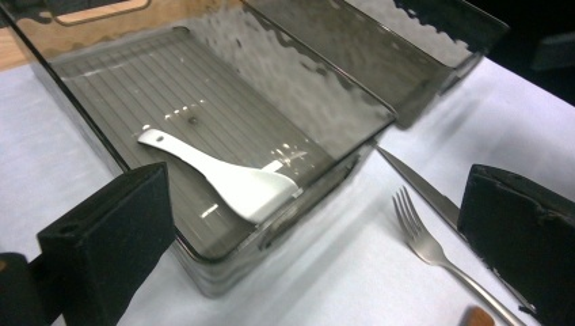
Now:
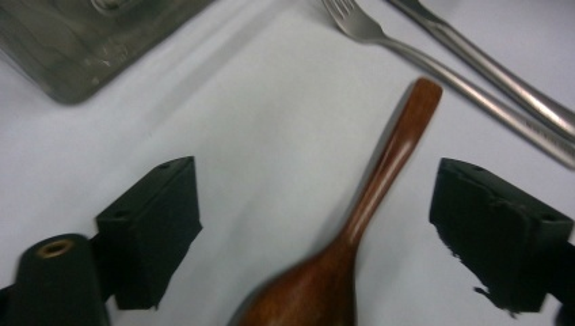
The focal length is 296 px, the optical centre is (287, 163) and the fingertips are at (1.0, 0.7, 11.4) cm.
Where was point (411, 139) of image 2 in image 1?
out of view
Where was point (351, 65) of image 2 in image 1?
[420, 285]
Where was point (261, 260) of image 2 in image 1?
out of view
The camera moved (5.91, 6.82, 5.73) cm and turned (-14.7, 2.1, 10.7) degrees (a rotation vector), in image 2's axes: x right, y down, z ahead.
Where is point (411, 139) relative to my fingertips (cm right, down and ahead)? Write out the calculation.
Same point in image 1: out of view, so can't triangulate
Depth by eye ≈ 14.5 cm
Right of the camera = (x - centre x) * depth / focal length = (411 - 287) * 14.5 / 296 = 6.1 cm
Down from the camera = (y - centre y) * depth / focal length = (139 - 163) * 14.5 / 296 = -1.2 cm
From the fingertips = (right, down, depth) - fingertips = (6.1, -1.2, 14.5) - (1.0, 0.7, 11.4) = (5.1, -1.9, 3.1) cm
Between the fingers? no
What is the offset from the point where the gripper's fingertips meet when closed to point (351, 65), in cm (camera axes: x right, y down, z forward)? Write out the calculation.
Same point in image 1: (420, 285)
Lens distortion: small
Corrected for the turn = (420, 285) rotated by (14.7, -2.1, -10.7) degrees = (412, 179)
Shift in y = 179 - 65 = 114 px
Pixels from centre = 179 - 163 = 16 px
Depth = (focal length * move down - pixels from centre * move ahead) / shift = (296 * 6.82 - 16 * 5.73) / 114 = (2018.72 - 91.68) / 114 = 1927.04 / 114 = 16.9 cm
Right of the camera = (x - centre x) * depth / focal length = (351 - 287) * 16.9 / 296 = 3.7 cm
Down from the camera = (y - centre y) * depth / focal length = (65 - 163) * 16.9 / 296 = -5.6 cm
From the fingertips = (right, down, depth) - fingertips = (3.7, -5.6, 16.9) - (1.0, 0.7, 11.4) = (2.7, -6.3, 5.5) cm
Between the fingers? no
